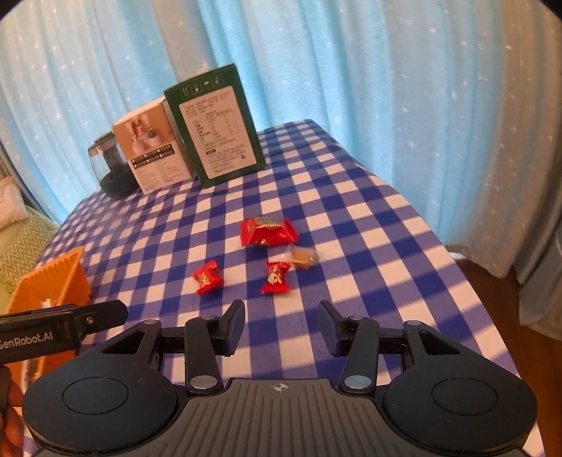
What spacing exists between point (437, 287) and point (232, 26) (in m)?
0.791

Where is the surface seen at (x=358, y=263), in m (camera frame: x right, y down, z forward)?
(0.083, 0.021, 0.270)

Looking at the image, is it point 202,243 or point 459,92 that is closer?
point 202,243

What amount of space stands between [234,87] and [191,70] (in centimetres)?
30.2

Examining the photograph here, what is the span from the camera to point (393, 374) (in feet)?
0.575

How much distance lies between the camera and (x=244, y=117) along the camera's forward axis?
405 millimetres

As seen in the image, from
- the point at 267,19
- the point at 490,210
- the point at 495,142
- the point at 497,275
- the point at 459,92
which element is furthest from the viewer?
the point at 497,275

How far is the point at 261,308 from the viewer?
0.258m

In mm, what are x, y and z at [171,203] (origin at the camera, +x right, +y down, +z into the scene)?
(-209, -78, 470)

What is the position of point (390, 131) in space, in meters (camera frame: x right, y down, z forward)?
(0.327, -0.333, 0.682)

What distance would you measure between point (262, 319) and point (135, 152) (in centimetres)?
46.7

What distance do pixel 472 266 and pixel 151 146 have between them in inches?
52.83

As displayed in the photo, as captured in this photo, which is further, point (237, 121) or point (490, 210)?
point (490, 210)

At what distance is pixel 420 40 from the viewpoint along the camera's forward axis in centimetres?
45.4

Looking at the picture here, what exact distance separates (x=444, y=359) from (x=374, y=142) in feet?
2.542

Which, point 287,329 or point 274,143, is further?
point 274,143

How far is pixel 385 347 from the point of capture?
83 mm

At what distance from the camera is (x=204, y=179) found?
46.4 centimetres

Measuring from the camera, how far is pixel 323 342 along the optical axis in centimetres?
21.7

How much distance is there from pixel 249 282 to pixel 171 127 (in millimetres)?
379

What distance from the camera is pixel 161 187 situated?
544 mm

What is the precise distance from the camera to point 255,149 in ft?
1.467

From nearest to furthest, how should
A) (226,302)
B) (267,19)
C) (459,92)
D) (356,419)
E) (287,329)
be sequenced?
(356,419) → (287,329) → (226,302) → (267,19) → (459,92)
